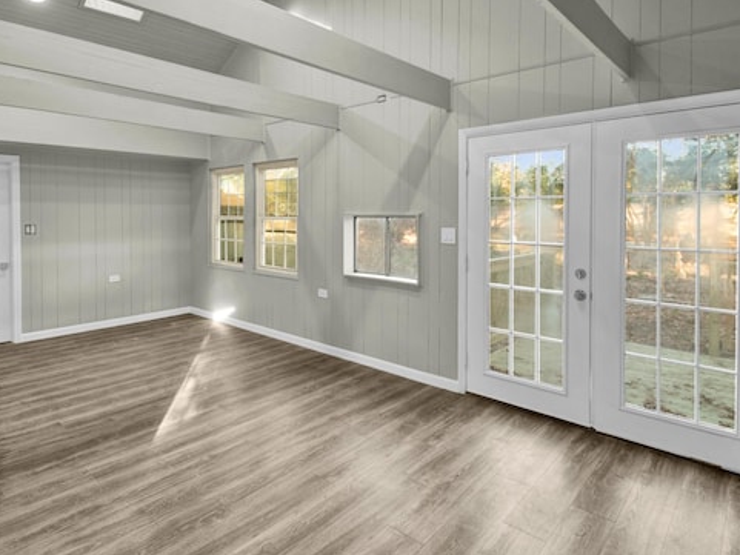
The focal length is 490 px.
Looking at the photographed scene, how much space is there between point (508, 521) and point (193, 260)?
6045 mm

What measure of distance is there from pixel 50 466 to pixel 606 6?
14.7 ft

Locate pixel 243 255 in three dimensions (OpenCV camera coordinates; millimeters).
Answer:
(-1639, -279, 6333)

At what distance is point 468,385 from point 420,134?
2.17 m

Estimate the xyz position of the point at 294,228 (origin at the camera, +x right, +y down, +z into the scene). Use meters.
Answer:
(-0.89, -0.58, 5.73)

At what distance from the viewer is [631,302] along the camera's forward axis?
10.5 ft

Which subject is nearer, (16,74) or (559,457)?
(559,457)

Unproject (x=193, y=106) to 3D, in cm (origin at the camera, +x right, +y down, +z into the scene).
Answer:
(-238, -230, 655)

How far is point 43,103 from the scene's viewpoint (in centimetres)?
398

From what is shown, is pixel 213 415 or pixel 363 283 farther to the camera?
pixel 363 283

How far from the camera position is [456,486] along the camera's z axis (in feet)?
8.78

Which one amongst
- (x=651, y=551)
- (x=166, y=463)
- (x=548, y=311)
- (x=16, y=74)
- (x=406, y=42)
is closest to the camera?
(x=651, y=551)

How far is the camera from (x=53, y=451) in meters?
3.02

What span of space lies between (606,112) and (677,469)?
2.21 meters

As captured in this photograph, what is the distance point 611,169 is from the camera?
3.20 meters

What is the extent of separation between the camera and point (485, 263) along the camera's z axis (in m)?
3.87

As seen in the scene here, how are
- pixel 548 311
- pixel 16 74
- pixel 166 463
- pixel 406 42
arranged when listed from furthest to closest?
pixel 16 74, pixel 406 42, pixel 548 311, pixel 166 463

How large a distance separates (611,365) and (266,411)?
8.01 ft

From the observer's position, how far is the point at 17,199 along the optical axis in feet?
18.2

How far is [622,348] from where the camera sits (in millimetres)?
3237

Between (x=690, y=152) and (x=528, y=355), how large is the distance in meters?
1.69

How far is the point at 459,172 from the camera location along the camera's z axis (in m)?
3.98

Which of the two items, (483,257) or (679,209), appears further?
(483,257)
